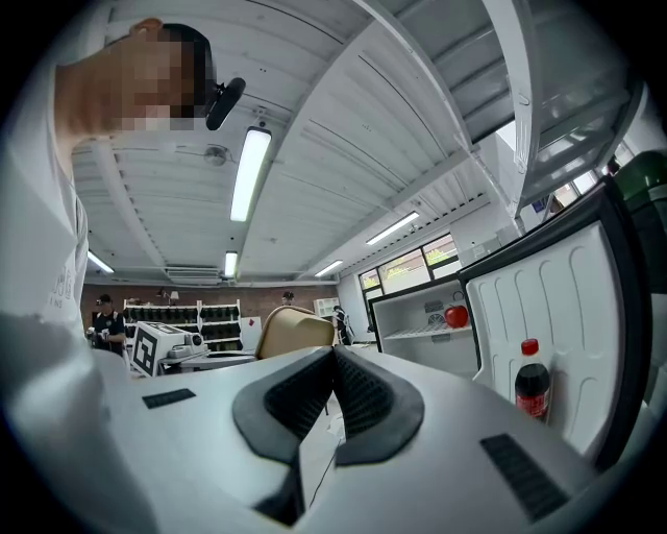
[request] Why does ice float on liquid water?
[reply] Ice floats because it is less dense than liquid water.
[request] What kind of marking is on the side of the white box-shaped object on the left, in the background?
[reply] It has a bold black-and-white square marking that looks like a large printed code.
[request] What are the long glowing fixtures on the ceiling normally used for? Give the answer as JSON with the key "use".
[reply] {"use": "lighting the room"}
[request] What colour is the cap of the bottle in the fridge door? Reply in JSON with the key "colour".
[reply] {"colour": "red"}
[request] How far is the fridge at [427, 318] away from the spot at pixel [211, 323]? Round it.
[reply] 4.2 m
